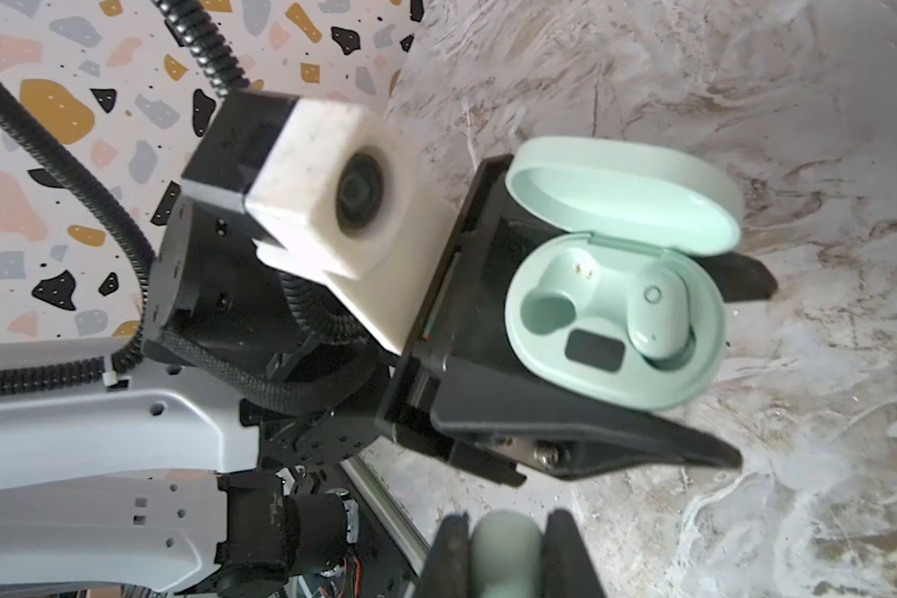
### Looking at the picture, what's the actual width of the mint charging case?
5.3 cm

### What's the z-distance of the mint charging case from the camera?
13.0 cm

